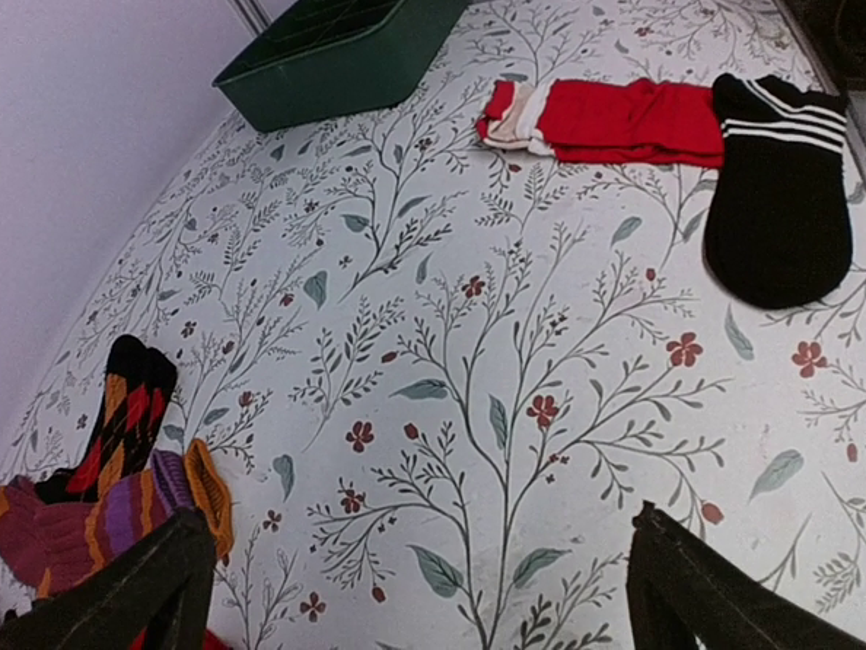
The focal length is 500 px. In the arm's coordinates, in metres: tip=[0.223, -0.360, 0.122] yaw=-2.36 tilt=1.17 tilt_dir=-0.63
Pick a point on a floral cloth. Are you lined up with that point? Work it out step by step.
Floral cloth: at (452, 350)
Spot straight below the gripper: (521, 587)
Gap right in the image ~ -0.025 m
Gap up in the image ~ 0.124 m
Image right, in the arm's axes = (cos(yaw), sin(yaw)) = (cos(-2.36), sin(-2.36)) = (-0.710, -0.704)
Image up, in the arm's axes = (-sin(yaw), cos(yaw)) = (0.704, -0.710)
Move = gap right * image right + gap up * image up = -0.025 * (-0.710, -0.704) + 0.124 * (0.704, -0.710) = (0.105, -0.070) m
Goal = tip + move = (0.223, -0.360) + (0.105, -0.070) = (0.328, -0.430) m
Distance to move = sqrt(0.105**2 + (-0.070)**2) = 0.126 m
Lined up (within 0.02 m)? 0.126 >= 0.02, so no
